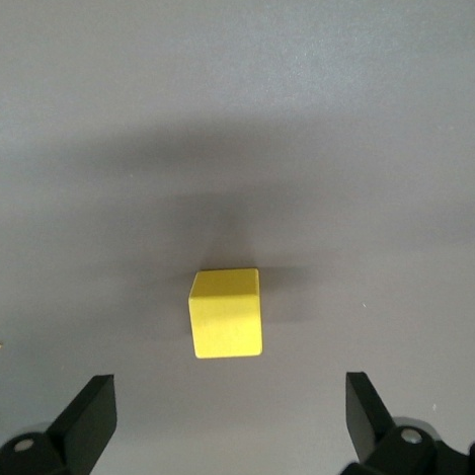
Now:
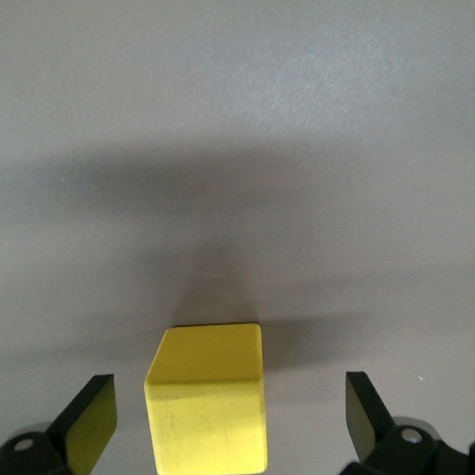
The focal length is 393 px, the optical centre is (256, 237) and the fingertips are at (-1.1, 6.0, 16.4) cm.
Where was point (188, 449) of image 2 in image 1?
[214, 338]
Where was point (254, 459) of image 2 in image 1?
[254, 346]
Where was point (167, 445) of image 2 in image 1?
[202, 336]
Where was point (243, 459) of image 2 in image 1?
[247, 346]
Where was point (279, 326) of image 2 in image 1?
[272, 270]
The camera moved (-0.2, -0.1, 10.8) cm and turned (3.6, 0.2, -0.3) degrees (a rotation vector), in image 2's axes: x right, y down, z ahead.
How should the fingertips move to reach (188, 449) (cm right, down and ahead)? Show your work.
Match in image 1: (214, 338)
Lens distortion: small
Corrected for the turn = (214, 338) rotated by (-3.6, -0.2, 0.3) degrees = (211, 365)
Disparity in y = 365 - 449 = -84 px
Pixels from centre = 365 - 237 = 128 px
Depth = (focal length × move down - pixels from centre × move ahead) / disparity = (393 × (-0.1) - 128 × 10.8) / (-84) = (-39.3 - 1382.4) / (-84) = -1421.7 / (-84) = 16.9 cm
Right of the camera = (x - centre x) × depth / focal length = (188 - 256) × 16.9 / 393 = -2.9 cm
Down from the camera = (y - centre y) × depth / focal length = (449 - 237) × 16.9 / 393 = 9.1 cm
From the fingertips = (right, down, depth) - fingertips = (-2.9, 9.1, 16.9) - (-1.1, 6.0, 16.4) = (-1.8, 3.1, 0.5) cm
If I closed now, would that point be between the fingertips? no
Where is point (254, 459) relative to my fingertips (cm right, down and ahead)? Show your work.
Match in image 1: (254, 346)
Lens distortion: small
Corrected for the turn = (254, 346) rotated by (-3.6, -0.2, 0.3) degrees = (252, 373)
Disparity in y = 373 - 459 = -86 px
Pixels from centre = 373 - 237 = 136 px
Depth = (focal length × move down - pixels from centre × move ahead) / disparity = (393 × (-0.1) - 136 × 10.8) / (-86) = (-39.3 - 1468.8) / (-86) = -1508.1 / (-86) = 17.5 cm
Right of the camera = (x - centre x) × depth / focal length = (254 - 256) × 17.5 / 393 = -0.1 cm
Down from the camera = (y - centre y) × depth / focal length = (459 - 237) × 17.5 / 393 = 9.9 cm
From the fingertips = (right, down, depth) - fingertips = (-0.1, 9.9, 17.5) - (-1.1, 6.0, 16.4) = (1.0, 3.9, 1.1) cm
If I closed now, would that point be between the fingertips? no
